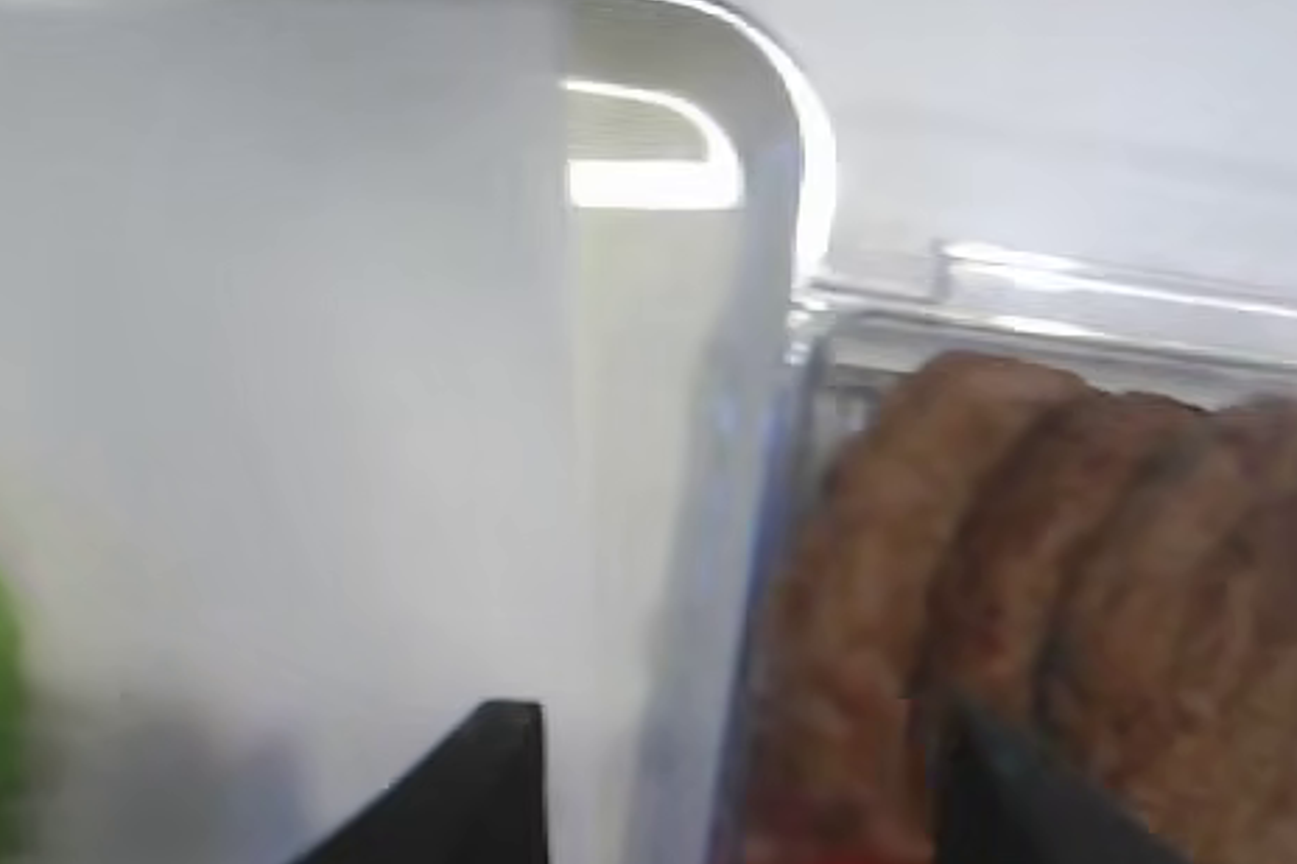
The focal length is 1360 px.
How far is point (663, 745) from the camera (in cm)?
25.8
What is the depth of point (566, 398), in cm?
25.2
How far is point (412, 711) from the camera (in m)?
0.253
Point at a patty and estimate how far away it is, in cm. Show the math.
Location: (853, 585)
Edge pixels: (810, 836), (975, 355)
Span in pixels = √((975 − 810)² + (836 − 355)²) = 509 px
Physical span ≈ 7.9 cm
Depth = focal length × physical span ÷ span in pixels = 1360 × 7.9 ÷ 509 = 21.1 cm
